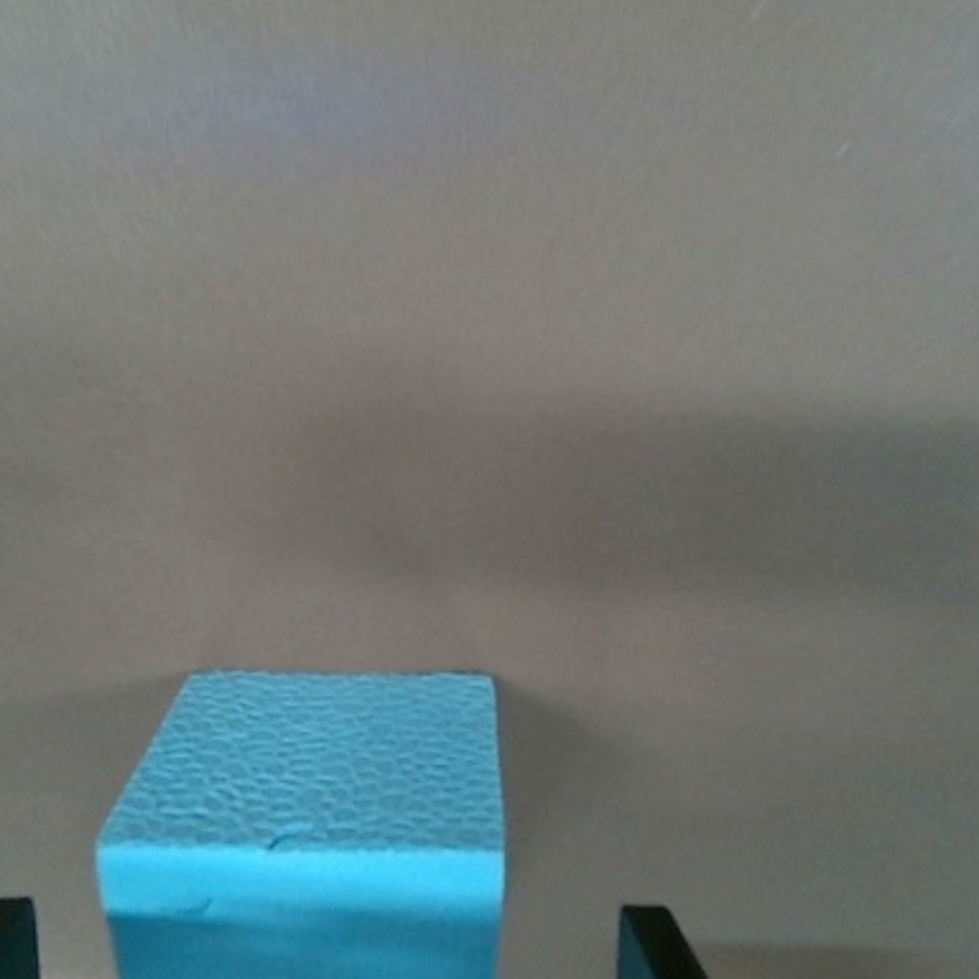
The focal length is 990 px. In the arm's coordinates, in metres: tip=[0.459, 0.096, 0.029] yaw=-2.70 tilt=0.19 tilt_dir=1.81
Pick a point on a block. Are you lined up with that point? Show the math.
Block: at (304, 934)
Spot straight below the gripper: (336, 926)
Gap right in the picture ≈ -0.002 m
Gap up in the picture ≈ 0.014 m
Picture right, in the arm's axes = (cos(yaw), sin(yaw)) = (cos(-2.70), sin(-2.70)) = (-0.904, -0.427)
Picture up, in the arm's axes = (-sin(yaw), cos(yaw)) = (0.427, -0.904)
Move = gap right · picture right + gap up · picture up = -0.002 · (-0.904, -0.427) + 0.014 · (0.427, -0.904) = (0.008, -0.012) m
New position = tip + move = (0.459, 0.096) + (0.008, -0.012) = (0.467, 0.084) m
Length of the move = √(0.008² + (-0.012)²) = 0.014 m
Lined up (within 0.02 m)? 0.014 < 0.02, so yes
